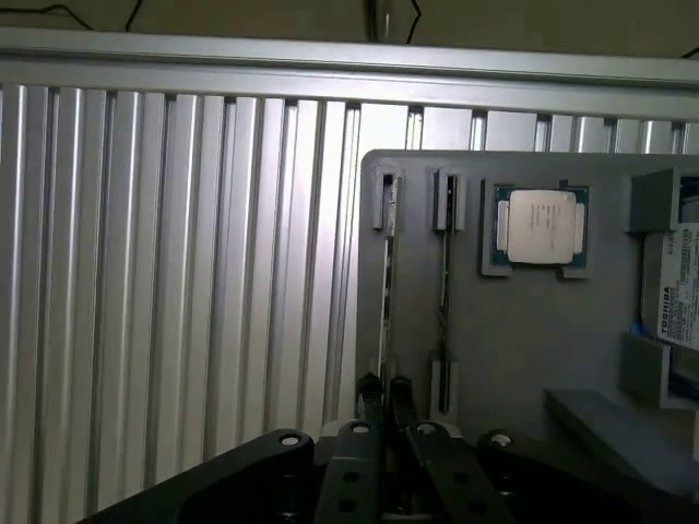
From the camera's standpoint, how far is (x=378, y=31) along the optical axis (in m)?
0.584

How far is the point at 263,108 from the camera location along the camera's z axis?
0.904ft

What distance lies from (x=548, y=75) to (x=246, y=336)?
0.251 m

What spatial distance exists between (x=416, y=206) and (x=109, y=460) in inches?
10.42

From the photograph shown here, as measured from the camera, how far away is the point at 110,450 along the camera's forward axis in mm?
288

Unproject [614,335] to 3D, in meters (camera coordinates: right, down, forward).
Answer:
(0.161, 0.042, 0.258)

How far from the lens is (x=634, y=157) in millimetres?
255

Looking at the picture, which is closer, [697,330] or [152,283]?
[697,330]

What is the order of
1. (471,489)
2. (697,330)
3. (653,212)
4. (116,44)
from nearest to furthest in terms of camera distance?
(471,489) < (697,330) < (653,212) < (116,44)

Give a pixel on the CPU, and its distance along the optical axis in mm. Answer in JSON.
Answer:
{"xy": [540, 224], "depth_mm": 245}

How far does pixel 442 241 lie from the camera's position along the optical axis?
26.0cm

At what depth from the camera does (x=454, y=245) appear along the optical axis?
26.2 centimetres

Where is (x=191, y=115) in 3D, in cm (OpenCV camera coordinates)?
(-10.2, -9.9, 27.8)

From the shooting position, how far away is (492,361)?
26.3cm

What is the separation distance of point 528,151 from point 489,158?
0.027 metres

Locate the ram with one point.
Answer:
[384, 286]

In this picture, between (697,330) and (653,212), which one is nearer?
(697,330)

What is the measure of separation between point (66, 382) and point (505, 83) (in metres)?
0.350

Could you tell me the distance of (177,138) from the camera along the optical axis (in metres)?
0.279
